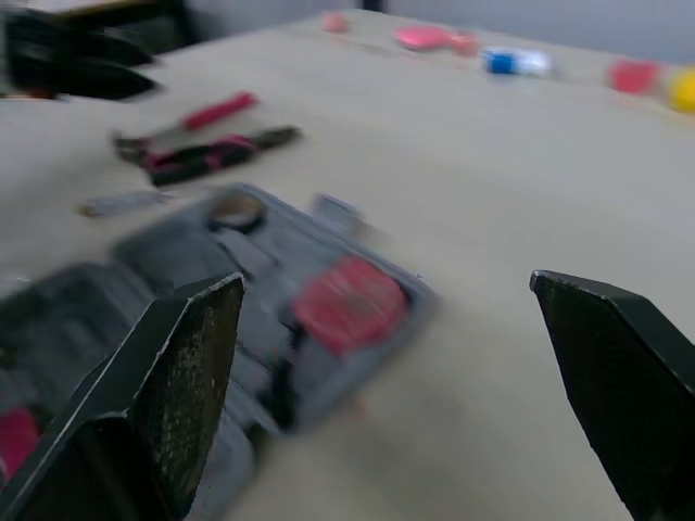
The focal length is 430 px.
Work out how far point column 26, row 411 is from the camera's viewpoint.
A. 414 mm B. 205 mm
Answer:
B
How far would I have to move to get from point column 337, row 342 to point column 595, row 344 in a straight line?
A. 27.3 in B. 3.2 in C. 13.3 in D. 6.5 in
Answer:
D
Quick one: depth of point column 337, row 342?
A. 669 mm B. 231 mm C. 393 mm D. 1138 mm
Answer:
B
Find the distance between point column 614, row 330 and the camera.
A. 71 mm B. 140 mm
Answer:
A
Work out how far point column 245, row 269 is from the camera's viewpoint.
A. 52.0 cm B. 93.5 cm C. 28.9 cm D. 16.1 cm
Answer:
C
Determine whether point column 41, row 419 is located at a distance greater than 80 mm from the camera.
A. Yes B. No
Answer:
A
